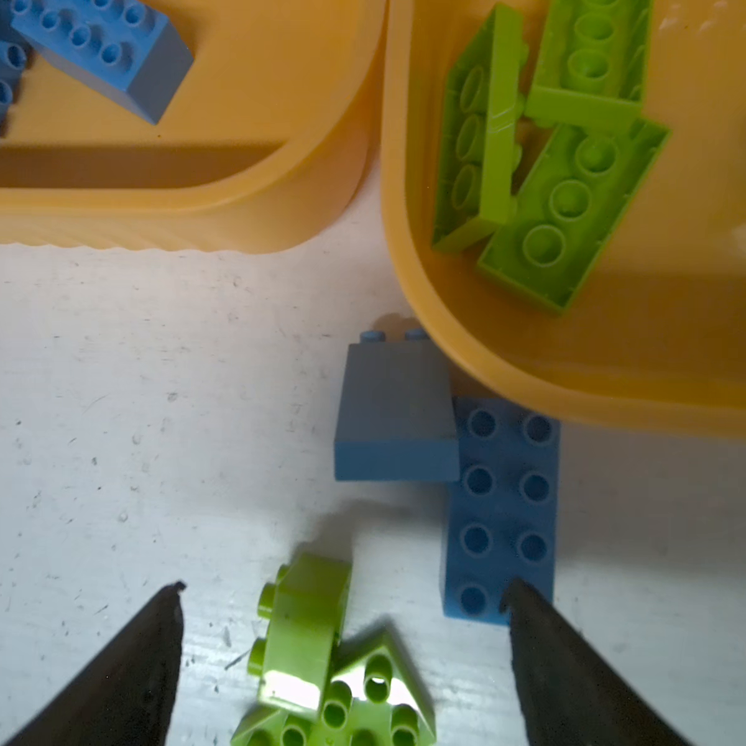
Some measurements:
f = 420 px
Query: Suppose the image is cut in two down the middle and only the right piece is saved. Is the oblong blue brick located at (503, 510) in the saved piece?
Result: Yes
Query: Would the oblong blue brick located at (503, 510) get closer to the centre if the camera's view shifted right?
Result: Yes
